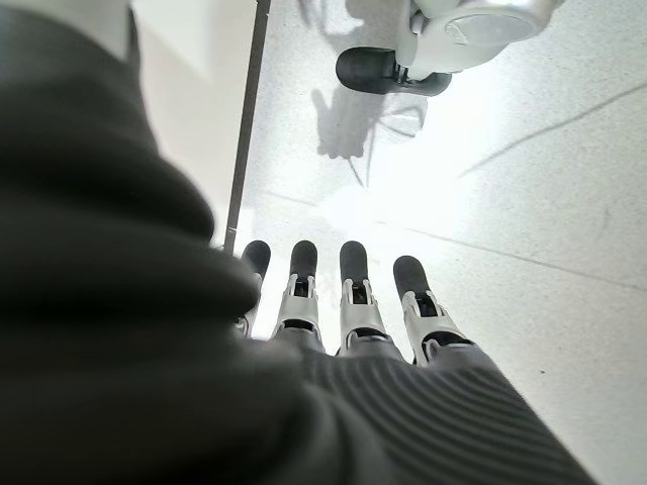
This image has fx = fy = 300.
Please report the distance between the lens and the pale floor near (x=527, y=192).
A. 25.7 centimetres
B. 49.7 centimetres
B.
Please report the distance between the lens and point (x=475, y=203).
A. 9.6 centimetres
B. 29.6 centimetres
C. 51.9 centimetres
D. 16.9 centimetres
C.
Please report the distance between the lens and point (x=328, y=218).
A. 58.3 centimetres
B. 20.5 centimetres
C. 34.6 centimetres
A.
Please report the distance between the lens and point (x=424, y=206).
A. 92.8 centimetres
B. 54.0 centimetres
B.
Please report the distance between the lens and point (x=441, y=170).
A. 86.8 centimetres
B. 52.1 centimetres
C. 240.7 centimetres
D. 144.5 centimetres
B.
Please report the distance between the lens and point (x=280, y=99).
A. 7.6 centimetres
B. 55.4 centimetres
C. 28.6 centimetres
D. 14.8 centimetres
B.
